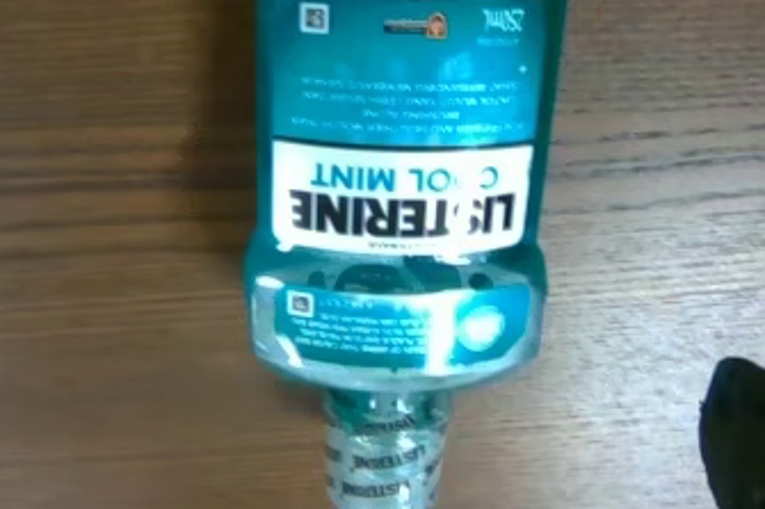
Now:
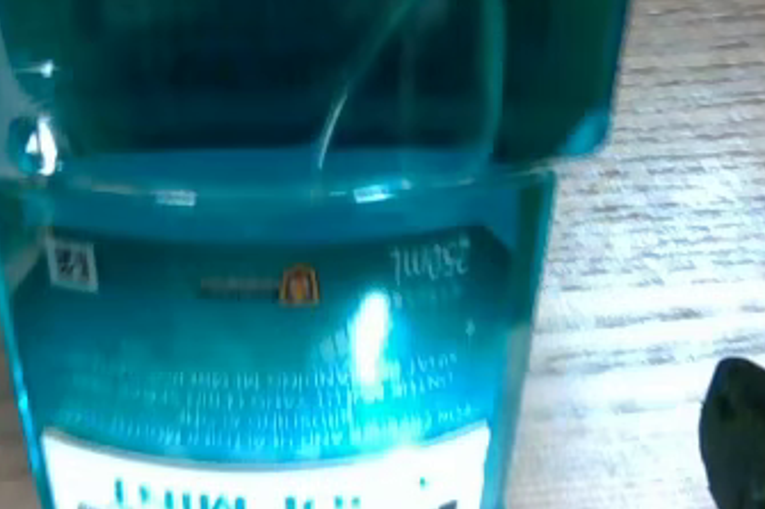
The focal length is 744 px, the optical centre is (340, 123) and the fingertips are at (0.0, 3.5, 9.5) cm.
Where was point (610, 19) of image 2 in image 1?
out of view
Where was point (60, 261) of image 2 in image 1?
[308, 16]
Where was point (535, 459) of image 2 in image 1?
[558, 246]
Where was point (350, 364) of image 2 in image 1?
[459, 80]
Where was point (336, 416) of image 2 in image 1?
[450, 114]
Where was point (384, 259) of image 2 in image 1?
[480, 14]
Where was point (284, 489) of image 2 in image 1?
[417, 165]
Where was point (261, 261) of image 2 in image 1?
[418, 10]
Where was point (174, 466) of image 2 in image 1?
[354, 149]
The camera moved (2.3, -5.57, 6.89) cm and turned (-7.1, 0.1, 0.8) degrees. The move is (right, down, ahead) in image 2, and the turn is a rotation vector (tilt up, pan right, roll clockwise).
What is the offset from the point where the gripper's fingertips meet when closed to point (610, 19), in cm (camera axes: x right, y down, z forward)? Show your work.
Match in image 1: out of view, so can't triangulate
Depth ~ 7.6 cm
Right of the camera = (x - centre x) * depth / focal length = (610 - 340) * 7.6 / 744 = 2.8 cm
Down from the camera = (y - centre y) * depth / focal length = (19 - 123) * 7.6 / 744 = -1.1 cm
From the fingertips = (right, down, depth) - fingertips = (2.8, -1.1, 7.6) - (0.0, 3.5, 9.5) = (2.8, -4.6, -1.9) cm
Between the fingers? no
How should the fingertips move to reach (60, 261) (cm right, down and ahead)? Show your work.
Match in image 1: (308, 16)
Lens distortion: small
With the camera's turn undone = (308, 16) rotated by (7.1, -0.1, -0.8) degrees = (304, -80)
Shift in y = -80 - 261 = -341 px
Pixels from centre = -80 - 123 = -203 px
Depth = (focal length * move down - pixels from centre * move ahead) / shift = (744 * (-5.57) - (-203) * 6.89) / (-341) = (-4144.08 - (-1398.67)) / (-341) = -2745.41 / (-341) = 8.1 cm
Right of the camera = (x - centre x) * depth / focal length = (60 - 340) * 8.1 / 744 = -3.0 cm
Down from the camera = (y - centre y) * depth / focal length = (261 - 123) * 8.1 / 744 = 1.5 cm
From the fingertips = (right, down, depth) - fingertips = (-3.0, 1.5, 8.1) - (0.0, 3.5, 9.5) = (-3.0, -2.0, -1.4) cm
Between the fingers? no
